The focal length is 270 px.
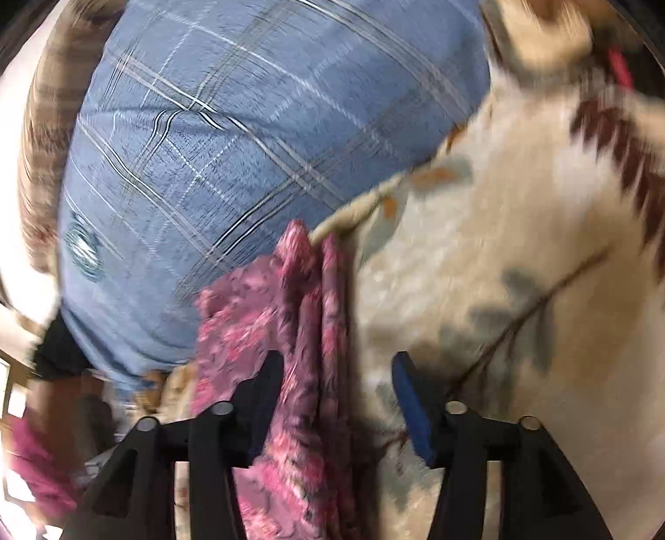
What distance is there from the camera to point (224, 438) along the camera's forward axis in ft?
0.213

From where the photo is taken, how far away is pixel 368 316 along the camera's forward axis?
0.165 metres

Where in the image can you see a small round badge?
(82, 250)

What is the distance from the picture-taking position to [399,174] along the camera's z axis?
0.238 meters

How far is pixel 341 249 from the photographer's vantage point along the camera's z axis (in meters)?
0.240

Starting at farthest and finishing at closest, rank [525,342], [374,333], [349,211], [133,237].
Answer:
[133,237] > [349,211] > [374,333] > [525,342]

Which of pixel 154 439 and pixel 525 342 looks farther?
pixel 525 342

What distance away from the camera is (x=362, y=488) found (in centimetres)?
10.0

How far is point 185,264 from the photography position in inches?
12.74

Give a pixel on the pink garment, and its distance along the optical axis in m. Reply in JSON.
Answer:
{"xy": [311, 337], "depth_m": 0.169}

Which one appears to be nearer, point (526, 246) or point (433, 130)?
point (526, 246)

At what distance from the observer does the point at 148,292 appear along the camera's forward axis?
0.371 meters

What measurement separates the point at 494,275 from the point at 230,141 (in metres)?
0.242

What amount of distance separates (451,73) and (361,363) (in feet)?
0.808

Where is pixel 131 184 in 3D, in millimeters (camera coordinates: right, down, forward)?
(-261, -116, 266)

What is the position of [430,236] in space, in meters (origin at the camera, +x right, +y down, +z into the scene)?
(0.061, -0.021, 0.160)

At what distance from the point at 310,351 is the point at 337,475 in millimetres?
78

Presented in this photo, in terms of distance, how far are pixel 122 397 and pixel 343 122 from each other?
0.925 meters

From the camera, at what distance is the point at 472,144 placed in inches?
6.88

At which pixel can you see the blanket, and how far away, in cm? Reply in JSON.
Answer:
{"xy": [495, 258], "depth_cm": 11.5}
